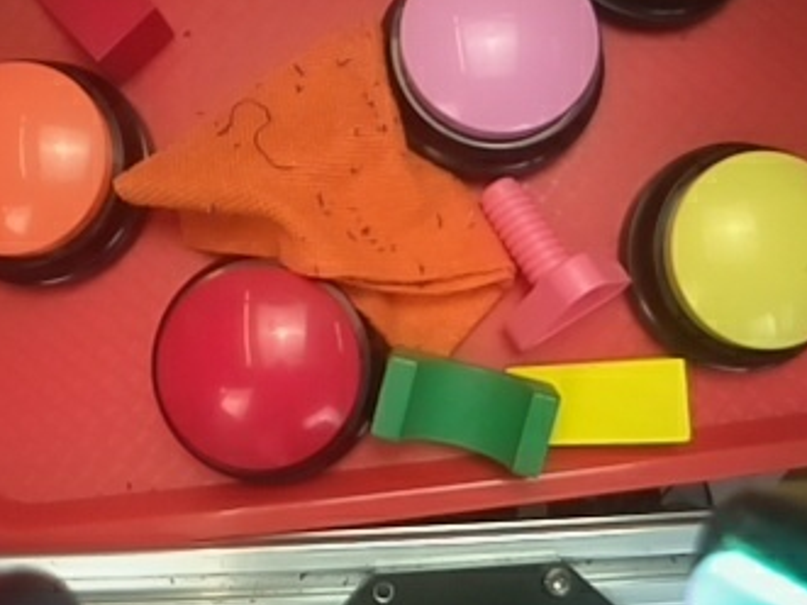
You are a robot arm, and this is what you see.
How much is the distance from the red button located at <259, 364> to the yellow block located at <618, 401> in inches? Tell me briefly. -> Roughly 5.1 inches.
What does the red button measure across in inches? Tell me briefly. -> Looks like 3.1 inches.
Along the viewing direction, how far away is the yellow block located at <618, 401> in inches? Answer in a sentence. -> It's 11.5 inches away.
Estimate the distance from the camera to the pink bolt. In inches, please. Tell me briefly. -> Somewhere near 11.2 inches.
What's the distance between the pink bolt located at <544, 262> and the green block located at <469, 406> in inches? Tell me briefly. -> About 2.3 inches apart.
